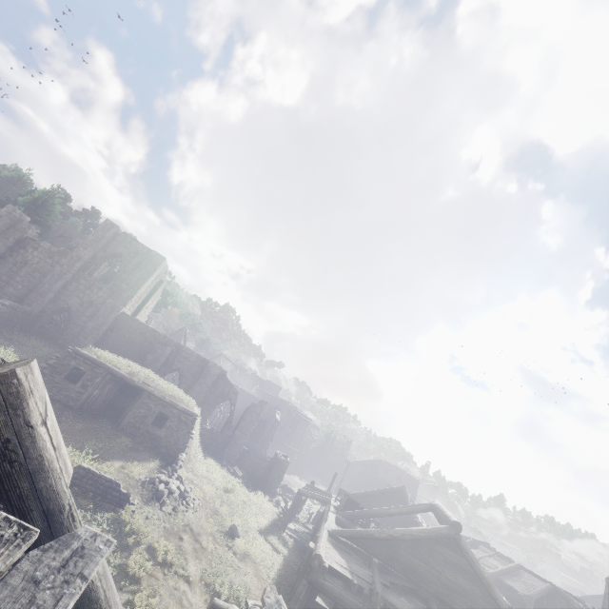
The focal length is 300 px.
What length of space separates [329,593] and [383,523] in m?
16.7

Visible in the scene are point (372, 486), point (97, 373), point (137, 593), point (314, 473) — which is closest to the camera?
point (137, 593)

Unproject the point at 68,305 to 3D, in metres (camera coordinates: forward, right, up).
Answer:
(25.03, -19.36, -0.12)

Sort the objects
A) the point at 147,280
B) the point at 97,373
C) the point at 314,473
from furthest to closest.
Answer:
the point at 314,473 → the point at 147,280 → the point at 97,373

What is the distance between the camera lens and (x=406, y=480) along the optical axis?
5603cm

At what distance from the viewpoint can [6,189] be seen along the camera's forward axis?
186 feet

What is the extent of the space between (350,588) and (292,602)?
79.8 inches

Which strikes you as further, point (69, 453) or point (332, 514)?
point (332, 514)

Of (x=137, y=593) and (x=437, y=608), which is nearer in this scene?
(x=137, y=593)

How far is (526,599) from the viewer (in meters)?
22.3

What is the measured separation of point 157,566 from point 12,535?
1279 cm

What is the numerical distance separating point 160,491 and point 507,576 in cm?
2832

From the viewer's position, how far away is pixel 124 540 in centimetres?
1115

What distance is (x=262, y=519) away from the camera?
19641 mm

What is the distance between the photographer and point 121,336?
85.1ft

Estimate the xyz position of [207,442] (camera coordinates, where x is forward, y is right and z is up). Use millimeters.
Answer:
(26734, -8480, -12156)

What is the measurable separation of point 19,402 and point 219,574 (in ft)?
47.3

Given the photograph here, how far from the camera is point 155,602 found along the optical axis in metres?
9.63

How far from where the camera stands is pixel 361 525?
17391mm

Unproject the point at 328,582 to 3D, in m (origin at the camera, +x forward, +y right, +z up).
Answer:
(10.30, 0.82, -9.42)

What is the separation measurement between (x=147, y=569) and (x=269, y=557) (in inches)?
286

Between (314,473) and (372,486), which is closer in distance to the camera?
(372,486)

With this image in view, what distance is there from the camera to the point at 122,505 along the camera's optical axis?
12.6 metres
